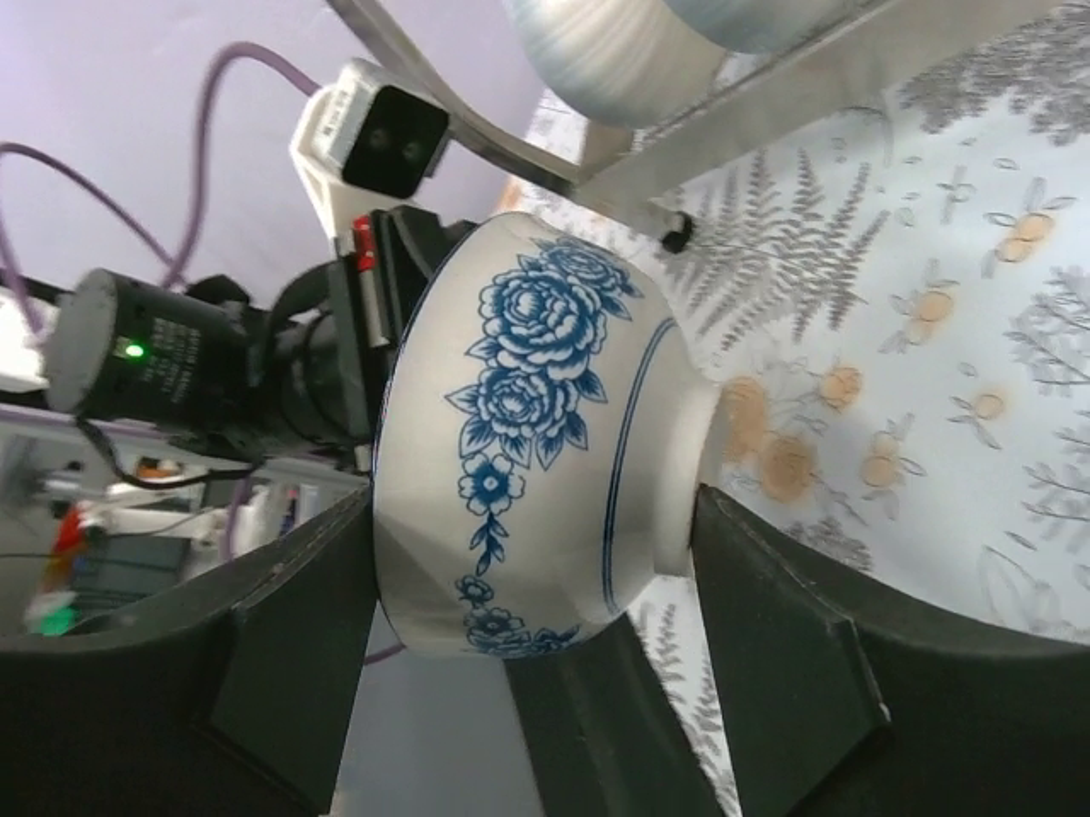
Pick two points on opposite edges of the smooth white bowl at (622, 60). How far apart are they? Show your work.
Physical size ≈ 8.2 cm
Opposite edges: (532, 63), (721, 63)
Apparent size = 721 - 532 = 189 px
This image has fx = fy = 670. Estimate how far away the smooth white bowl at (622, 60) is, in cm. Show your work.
Distance = focal length · physical size / apparent size = 670 · 8.2 / 189 = 29.1 cm
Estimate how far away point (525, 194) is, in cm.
62.8
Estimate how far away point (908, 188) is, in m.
0.253
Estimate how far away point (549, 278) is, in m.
0.133
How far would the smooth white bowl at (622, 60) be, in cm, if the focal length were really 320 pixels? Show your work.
Distance = focal length · physical size / apparent size = 320 · 8.2 / 189 = 13.9 cm
